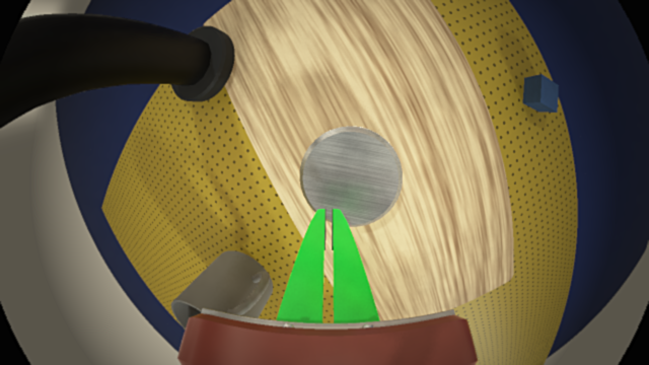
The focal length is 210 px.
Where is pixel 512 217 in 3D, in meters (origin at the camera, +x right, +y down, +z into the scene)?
(0.219, 0.041, 0.180)

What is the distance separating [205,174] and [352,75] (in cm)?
19.9

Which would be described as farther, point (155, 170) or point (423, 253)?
point (155, 170)

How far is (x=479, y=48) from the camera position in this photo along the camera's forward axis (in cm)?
14.4

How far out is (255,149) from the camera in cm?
21.3

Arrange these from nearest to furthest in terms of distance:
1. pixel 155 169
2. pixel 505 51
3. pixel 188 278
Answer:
pixel 505 51
pixel 155 169
pixel 188 278

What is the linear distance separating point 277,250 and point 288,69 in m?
0.199

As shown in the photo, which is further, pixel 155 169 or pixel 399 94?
pixel 155 169

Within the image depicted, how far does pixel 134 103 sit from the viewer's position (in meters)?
1.180

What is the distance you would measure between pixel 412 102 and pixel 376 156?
6.8 centimetres

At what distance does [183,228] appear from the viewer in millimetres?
267

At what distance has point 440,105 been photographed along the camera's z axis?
0.170 metres

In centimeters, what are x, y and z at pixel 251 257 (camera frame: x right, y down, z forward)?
(-9.3, 9.5, 25.3)

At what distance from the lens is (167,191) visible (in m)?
0.255

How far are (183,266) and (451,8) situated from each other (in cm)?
51.2

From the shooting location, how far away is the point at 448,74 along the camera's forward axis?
0.525ft

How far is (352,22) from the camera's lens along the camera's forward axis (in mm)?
163
